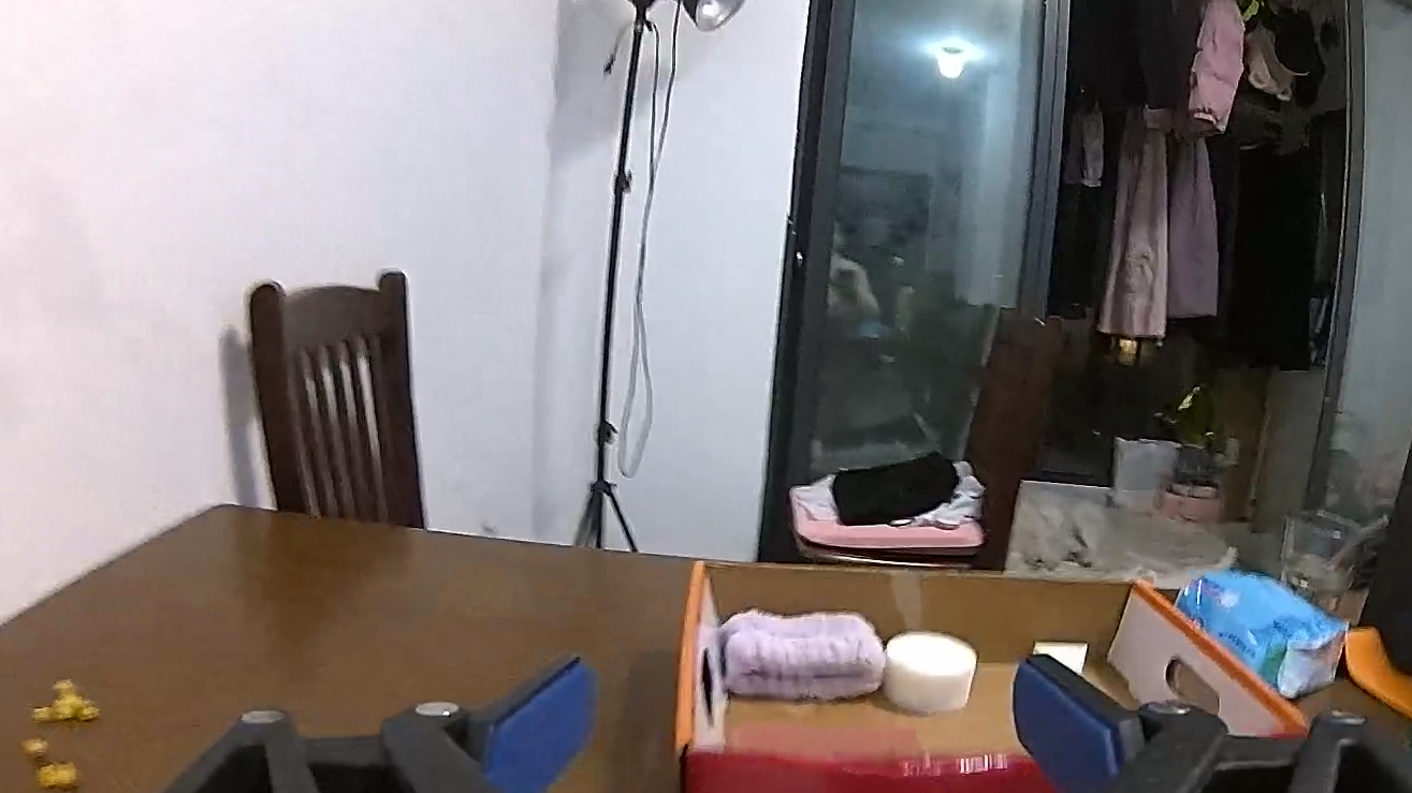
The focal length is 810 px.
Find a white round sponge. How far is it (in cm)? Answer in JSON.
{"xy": [929, 670], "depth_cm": 48.5}
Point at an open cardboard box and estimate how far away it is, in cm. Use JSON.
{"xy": [1203, 667], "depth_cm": 45.6}
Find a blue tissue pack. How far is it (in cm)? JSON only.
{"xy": [1262, 630], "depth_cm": 53.4}
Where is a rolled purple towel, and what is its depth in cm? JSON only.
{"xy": [805, 654], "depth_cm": 48.5}
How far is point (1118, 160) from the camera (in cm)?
294.2
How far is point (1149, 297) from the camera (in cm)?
293.6
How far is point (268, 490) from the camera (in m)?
0.798
